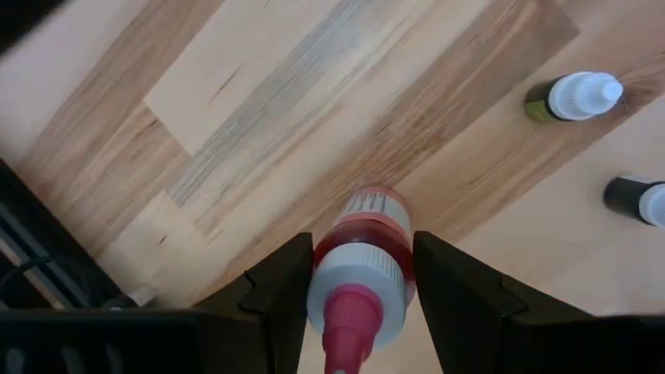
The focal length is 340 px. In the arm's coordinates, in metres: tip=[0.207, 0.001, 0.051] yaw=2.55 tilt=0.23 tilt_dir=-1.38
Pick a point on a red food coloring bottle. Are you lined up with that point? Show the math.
Red food coloring bottle: pixel (361, 244)
Spot straight below the gripper: (366, 249)
Offset right in the picture ≈ -0.001 m
Offset up in the picture ≈ 0.005 m
Picture right, in the arm's axes = (cos(yaw), sin(yaw)) = (cos(2.55), sin(2.55)) = (-0.830, 0.558)
Picture up, in the arm's axes = (-sin(yaw), cos(yaw)) = (-0.558, -0.830)
Move = offset right * picture right + offset up * picture up = -0.001 * (-0.830, 0.558) + 0.005 * (-0.558, -0.830) = (-0.002, -0.005) m
Target = tip + move = (0.207, 0.001) + (-0.002, -0.005) = (0.205, -0.004) m
Distance to move = sqrt((-0.002)^2 + (-0.005)^2) = 0.005 m
Lined up (within 0.02 m)? 0.005 < 0.02, so yes
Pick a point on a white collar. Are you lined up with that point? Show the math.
White collar: pixel (357, 267)
Spot straight below the gripper: (366, 249)
Offset right in the picture ≈ -0.001 m
Offset up in the picture ≈ 0.003 m
Picture right, in the arm's axes = (cos(yaw), sin(yaw)) = (cos(2.55), sin(2.55)) = (-0.830, 0.558)
Picture up, in the arm's axes = (-sin(yaw), cos(yaw)) = (-0.558, -0.830)
Move = offset right * picture right + offset up * picture up = -0.001 * (-0.830, 0.558) + 0.003 * (-0.558, -0.830) = (-0.001, -0.003) m
Target = tip + move = (0.207, 0.001) + (-0.001, -0.003) = (0.206, -0.002) m
Distance to move = sqrt((-0.001)^2 + (-0.003)^2) = 0.003 m
Lined up (within 0.02 m)? 0.003 < 0.02, so yes
